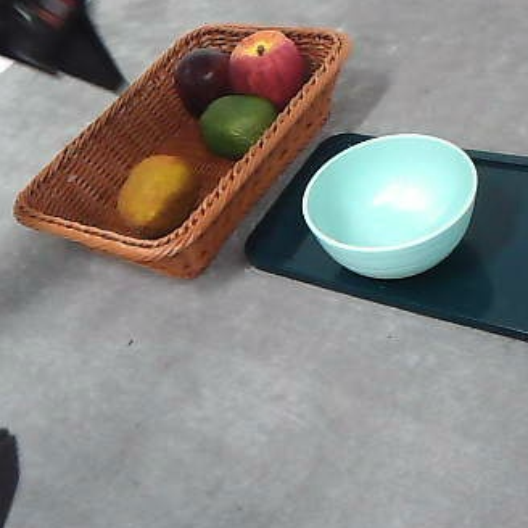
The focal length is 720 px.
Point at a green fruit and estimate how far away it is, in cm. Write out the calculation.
Pixel: (232, 124)
Opposite edges: (209, 149), (257, 96)
Size in pixels = √((257 - 209)² + (149 - 96)²) = 72 px
Physical size ≈ 6.1 cm
Distance from the camera = focal length × physical size / size in pixels = 720 × 6.1 / 72 = 61.0 cm
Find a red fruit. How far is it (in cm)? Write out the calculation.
Pixel: (268, 65)
Opposite edges: (232, 51), (304, 80)
Size in pixels = √((304 - 232)² + (80 - 51)²) = 78 px
Physical size ≈ 6.9 cm
Distance from the camera = focal length × physical size / size in pixels = 720 × 6.9 / 78 = 63.7 cm
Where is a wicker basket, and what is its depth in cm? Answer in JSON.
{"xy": [68, 202], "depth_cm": 63.8}
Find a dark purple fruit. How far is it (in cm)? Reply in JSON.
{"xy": [200, 73], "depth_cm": 66.5}
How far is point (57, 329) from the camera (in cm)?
57.9
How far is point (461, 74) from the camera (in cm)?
66.6
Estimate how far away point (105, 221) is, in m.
0.649
